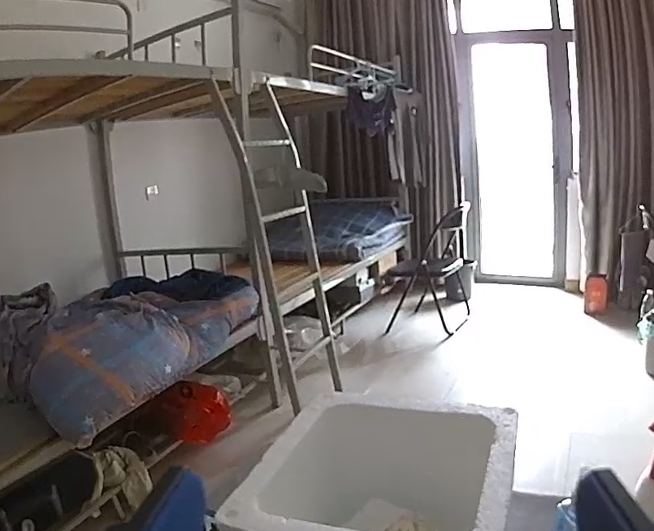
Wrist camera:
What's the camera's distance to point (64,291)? 2.30 m
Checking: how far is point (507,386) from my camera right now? 2.20 m
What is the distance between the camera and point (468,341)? 2.78 m
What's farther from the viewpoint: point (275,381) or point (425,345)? point (425,345)
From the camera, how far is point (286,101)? 2.86 m
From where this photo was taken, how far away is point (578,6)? 2.95 m
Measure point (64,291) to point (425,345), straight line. 2.00 m
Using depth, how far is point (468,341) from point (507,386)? 0.59 m
